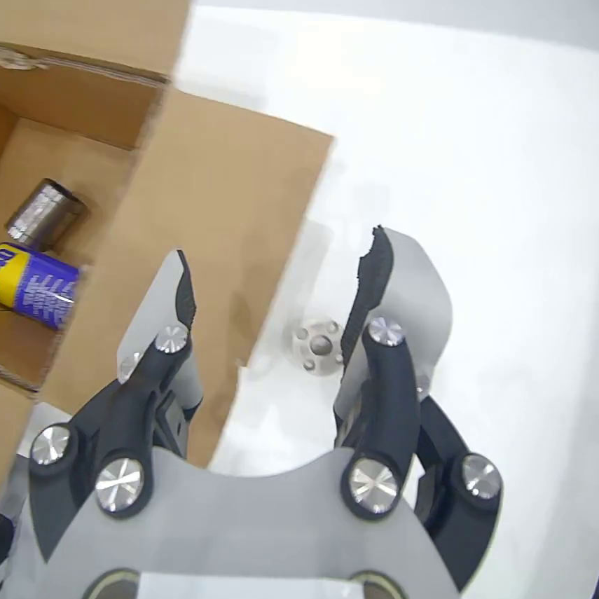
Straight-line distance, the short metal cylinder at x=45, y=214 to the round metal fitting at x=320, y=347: 324 millimeters.
